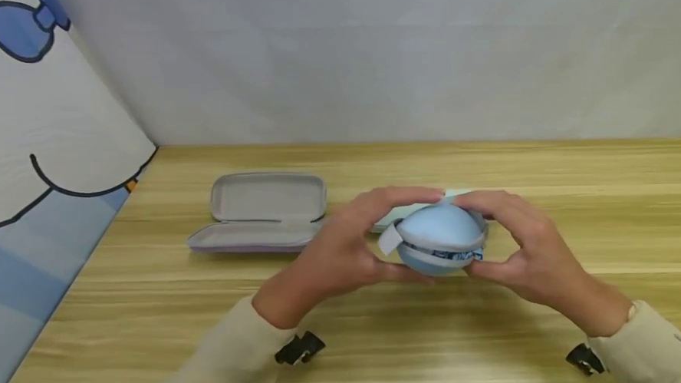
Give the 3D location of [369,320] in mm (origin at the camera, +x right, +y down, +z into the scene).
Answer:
(37, 177, 490)

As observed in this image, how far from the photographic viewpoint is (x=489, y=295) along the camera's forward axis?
1.563 ft

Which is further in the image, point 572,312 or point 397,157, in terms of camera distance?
point 397,157

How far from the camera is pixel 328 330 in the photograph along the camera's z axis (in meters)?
0.49

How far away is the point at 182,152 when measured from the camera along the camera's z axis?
0.78 metres

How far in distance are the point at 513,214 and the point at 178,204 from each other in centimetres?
57.4

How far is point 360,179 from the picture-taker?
669mm

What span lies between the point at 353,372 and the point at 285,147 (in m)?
0.44

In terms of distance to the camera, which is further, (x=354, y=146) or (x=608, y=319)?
(x=354, y=146)

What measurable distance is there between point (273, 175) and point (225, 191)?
3.06 inches

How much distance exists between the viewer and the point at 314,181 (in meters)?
0.64

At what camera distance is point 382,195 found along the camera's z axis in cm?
34.0

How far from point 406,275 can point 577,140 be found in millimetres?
520

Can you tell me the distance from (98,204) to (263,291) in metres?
0.43

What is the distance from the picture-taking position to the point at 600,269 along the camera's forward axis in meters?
0.50

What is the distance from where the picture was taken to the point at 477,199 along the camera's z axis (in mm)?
366

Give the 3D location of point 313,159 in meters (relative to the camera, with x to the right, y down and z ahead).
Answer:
(-0.047, -0.063, 0.713)

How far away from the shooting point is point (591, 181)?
1.979ft

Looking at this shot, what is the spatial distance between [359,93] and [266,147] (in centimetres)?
21.0

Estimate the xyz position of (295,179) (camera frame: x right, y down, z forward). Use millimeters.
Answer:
(-69, -22, 644)
